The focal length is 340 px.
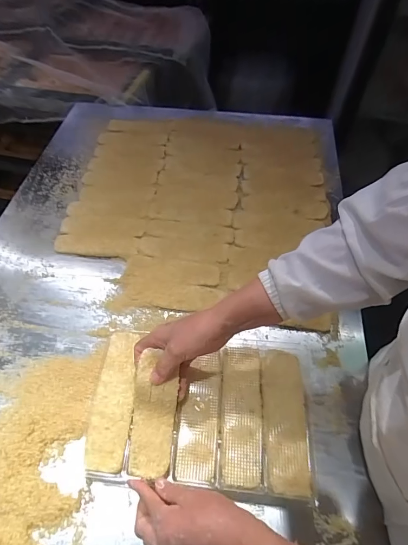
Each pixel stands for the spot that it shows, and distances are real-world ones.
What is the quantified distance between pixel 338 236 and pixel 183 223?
429mm

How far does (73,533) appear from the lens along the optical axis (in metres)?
0.442

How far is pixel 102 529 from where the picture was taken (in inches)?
17.69

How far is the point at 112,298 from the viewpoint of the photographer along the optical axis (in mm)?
659

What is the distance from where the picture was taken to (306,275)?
39.9 centimetres

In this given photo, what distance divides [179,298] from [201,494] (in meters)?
0.335

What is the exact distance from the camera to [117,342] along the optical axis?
53.2 centimetres

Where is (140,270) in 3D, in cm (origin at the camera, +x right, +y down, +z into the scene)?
(-13.2, -0.5, 68.4)

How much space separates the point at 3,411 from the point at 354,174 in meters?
1.296

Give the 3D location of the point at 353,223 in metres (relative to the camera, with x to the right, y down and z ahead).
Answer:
(0.161, -0.054, 0.384)

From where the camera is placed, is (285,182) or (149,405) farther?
(285,182)

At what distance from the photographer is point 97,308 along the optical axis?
25.31 inches

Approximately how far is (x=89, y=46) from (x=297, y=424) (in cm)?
139.8

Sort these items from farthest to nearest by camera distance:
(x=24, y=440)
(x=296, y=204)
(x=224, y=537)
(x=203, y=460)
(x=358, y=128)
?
1. (x=358, y=128)
2. (x=296, y=204)
3. (x=24, y=440)
4. (x=203, y=460)
5. (x=224, y=537)

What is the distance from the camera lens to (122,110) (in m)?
1.043

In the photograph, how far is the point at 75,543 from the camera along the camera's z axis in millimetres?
436

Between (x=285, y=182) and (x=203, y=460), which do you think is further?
(x=285, y=182)

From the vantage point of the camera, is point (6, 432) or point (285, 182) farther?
point (285, 182)

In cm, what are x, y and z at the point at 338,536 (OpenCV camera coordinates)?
(17.4, 34.4, 46.0)

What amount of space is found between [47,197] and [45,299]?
0.988 feet

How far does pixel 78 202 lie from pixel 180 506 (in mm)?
662

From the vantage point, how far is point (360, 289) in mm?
405

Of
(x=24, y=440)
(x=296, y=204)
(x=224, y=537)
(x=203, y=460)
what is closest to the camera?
(x=224, y=537)
